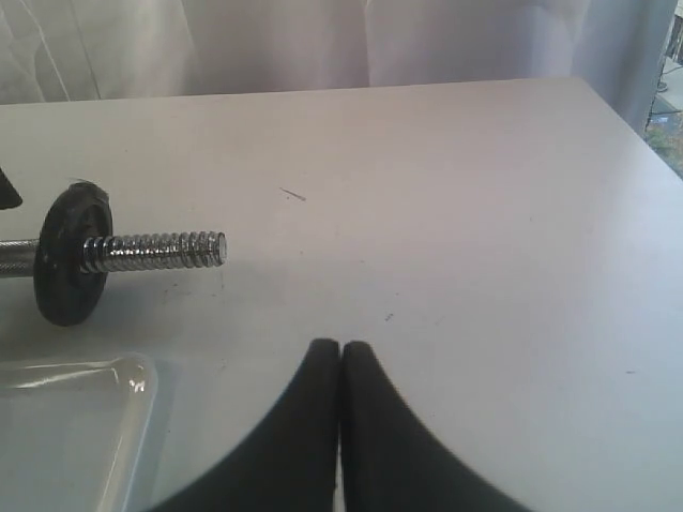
**Question:** I need to know: is the surface at x=351, y=31 over 47 cm from the camera?
A: Yes
B: No
**Answer:** A

**Question:** Give an estimate of the distance between the surface at x=95, y=376 and the surface at x=122, y=209.
A: 139.4 cm
B: 39.8 cm
C: 21.3 cm
D: 74.5 cm
**Answer:** C

**Question:** ok so the surface at x=154, y=343 and the surface at x=608, y=447, which one is further away from the camera in this shot
A: the surface at x=154, y=343
B: the surface at x=608, y=447
**Answer:** A

